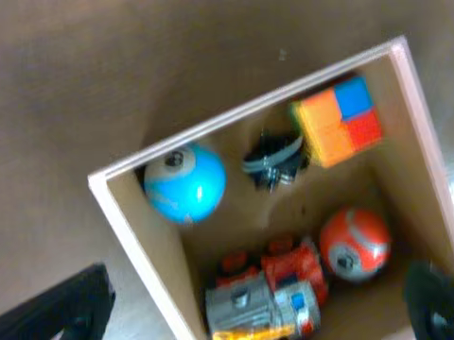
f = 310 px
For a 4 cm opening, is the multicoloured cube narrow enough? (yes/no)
No.
